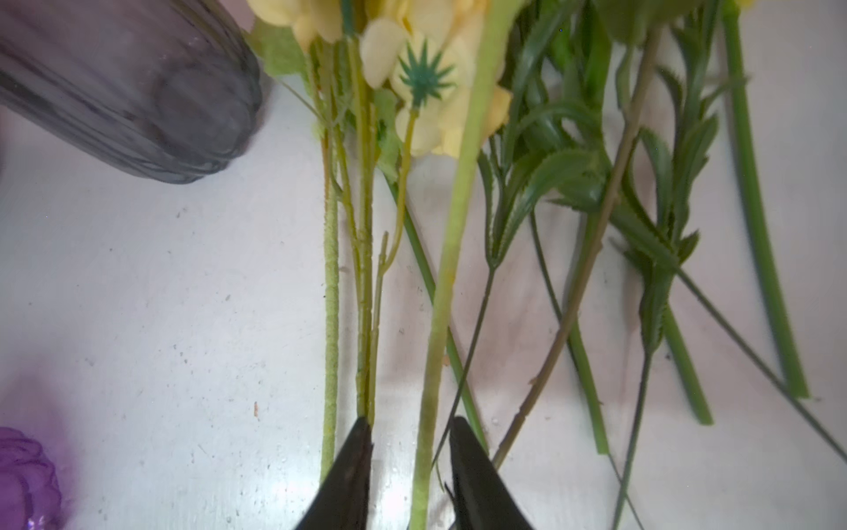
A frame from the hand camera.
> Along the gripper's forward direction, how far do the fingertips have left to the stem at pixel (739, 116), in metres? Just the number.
0.09
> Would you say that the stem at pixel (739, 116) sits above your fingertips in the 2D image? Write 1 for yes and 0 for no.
1
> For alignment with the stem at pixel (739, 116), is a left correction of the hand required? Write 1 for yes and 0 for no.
0
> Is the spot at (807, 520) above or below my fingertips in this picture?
below
